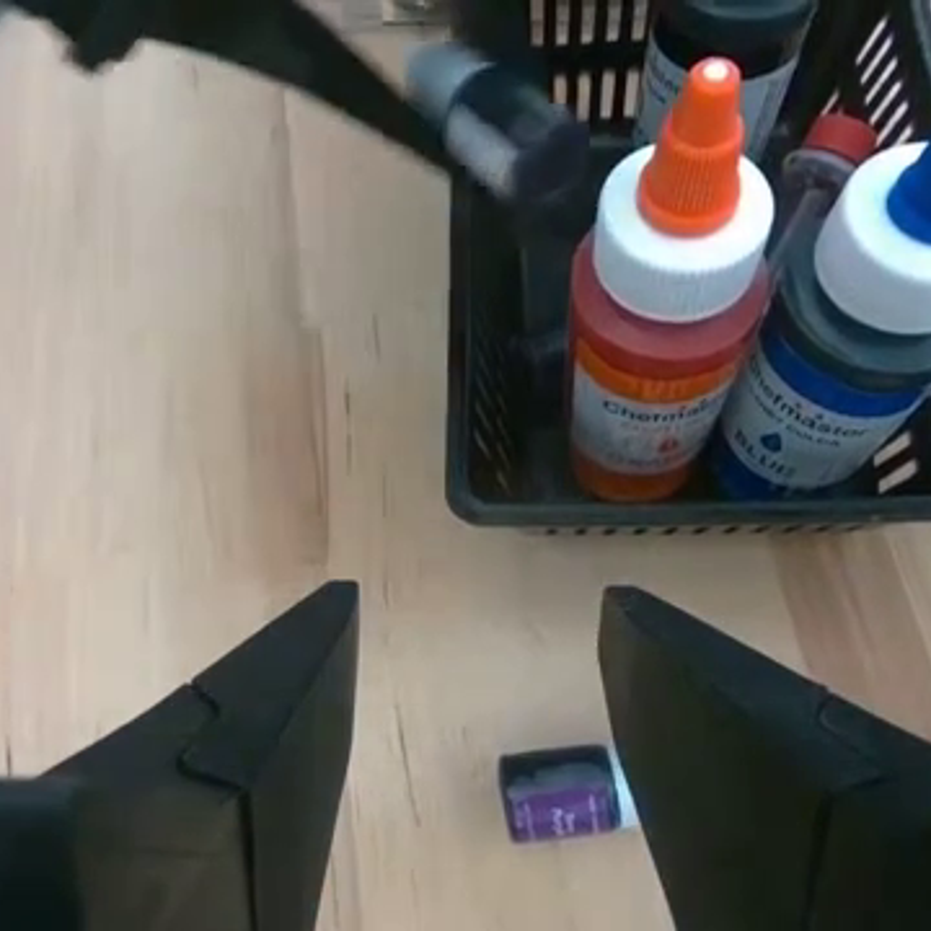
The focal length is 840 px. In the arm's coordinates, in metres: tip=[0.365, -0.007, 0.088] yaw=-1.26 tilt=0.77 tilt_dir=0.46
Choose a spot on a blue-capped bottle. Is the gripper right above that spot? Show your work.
Blue-capped bottle: pixel (903, 285)
Spot straight below the gripper: (521, 712)
Gap right in the picture ~ 0.063 m
Gap up in the picture ~ 0.050 m
Picture right, in the arm's axes = (cos(yaw), sin(yaw)) = (cos(-1.26), sin(-1.26)) = (0.306, -0.952)
Picture up, in the arm's axes = (-sin(yaw), cos(yaw)) = (0.952, 0.306)
Move = gap right * picture right + gap up * picture up = 0.063 * (0.306, -0.952) + 0.050 * (0.952, 0.306) = (0.067, -0.045) m
Target = tip + move = (0.365, -0.007) + (0.067, -0.045) = (0.432, -0.052) m
Length of the move = sqrt(0.067**2 + (-0.045)**2) = 0.081 m
Lined up (within 0.02 m)? 0.081 >= 0.02, so no
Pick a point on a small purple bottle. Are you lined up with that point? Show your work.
Small purple bottle: pixel (559, 792)
Spot straight below the gripper: (521, 712)
Gap right in the picture ~ 0.009 m
Gap up in the picture ~ -0.019 m
Picture right, in the arm's axes = (cos(yaw), sin(yaw)) = (cos(-1.26), sin(-1.26)) = (0.306, -0.952)
Picture up, in the arm's axes = (-sin(yaw), cos(yaw)) = (0.952, 0.306)
Move = gap right * picture right + gap up * picture up = 0.009 * (0.306, -0.952) + (-0.019) * (0.952, 0.306) = (-0.015, -0.014) m
Target = tip + move = (0.365, -0.007) + (-0.015, -0.014) = (0.350, -0.021) m
Length of the move = sqrt((-0.015)**2 + (-0.014)**2) = 0.021 m
Lined up (within 0.02 m)? 0.021 >= 0.02, so no
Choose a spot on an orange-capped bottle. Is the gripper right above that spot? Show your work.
Orange-capped bottle: pixel (663, 285)
Spot straight below the gripper: (521, 712)
Gap right in the picture ~ 0.028 m
Gap up in the picture ~ 0.053 m
Picture right, in the arm's axes = (cos(yaw), sin(yaw)) = (cos(-1.26), sin(-1.26)) = (0.306, -0.952)
Picture up, in the arm's axes = (-sin(yaw), cos(yaw)) = (0.952, 0.306)
Move = gap right * picture right + gap up * picture up = 0.028 * (0.306, -0.952) + 0.053 * (0.952, 0.306) = (0.059, -0.010) m
Target = tip + move = (0.365, -0.007) + (0.059, -0.010) = (0.424, -0.017) m
Length of the move = sqrt(0.059**2 + (-0.010)**2) = 0.060 m
Lined up (within 0.02 m)? 0.060 >= 0.02, so no
